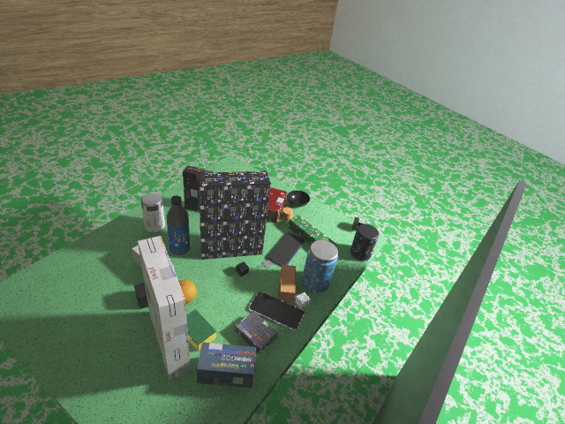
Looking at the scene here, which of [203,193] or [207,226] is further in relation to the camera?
[207,226]

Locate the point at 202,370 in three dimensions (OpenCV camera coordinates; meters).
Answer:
(-0.185, 0.367, 0.892)

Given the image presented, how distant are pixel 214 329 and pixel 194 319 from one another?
0.064 meters

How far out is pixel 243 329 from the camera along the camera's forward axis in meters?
1.030

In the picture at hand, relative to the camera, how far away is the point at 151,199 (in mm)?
1245

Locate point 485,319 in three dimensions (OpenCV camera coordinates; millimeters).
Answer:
(1110, 585, 2103)

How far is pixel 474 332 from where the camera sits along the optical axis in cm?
202.7

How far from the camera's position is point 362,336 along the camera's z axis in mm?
1930

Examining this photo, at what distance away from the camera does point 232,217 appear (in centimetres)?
114.8

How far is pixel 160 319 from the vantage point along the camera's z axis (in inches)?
30.49

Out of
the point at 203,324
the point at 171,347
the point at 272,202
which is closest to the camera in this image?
the point at 171,347

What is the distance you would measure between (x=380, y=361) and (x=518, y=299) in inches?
39.83

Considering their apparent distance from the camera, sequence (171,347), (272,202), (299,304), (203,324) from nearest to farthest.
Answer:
(171,347) → (203,324) → (299,304) → (272,202)

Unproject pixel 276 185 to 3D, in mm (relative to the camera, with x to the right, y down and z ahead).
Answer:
(-24, -111, 1593)

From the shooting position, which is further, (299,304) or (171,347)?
(299,304)

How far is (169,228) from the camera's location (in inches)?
46.03

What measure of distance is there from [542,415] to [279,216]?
150.3 centimetres

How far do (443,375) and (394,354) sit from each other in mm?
1382

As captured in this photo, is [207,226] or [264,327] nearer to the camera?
[264,327]

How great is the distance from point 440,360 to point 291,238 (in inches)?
29.31

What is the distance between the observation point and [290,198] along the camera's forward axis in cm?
151.9

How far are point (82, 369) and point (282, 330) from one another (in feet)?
1.659

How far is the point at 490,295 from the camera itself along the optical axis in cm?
224.1
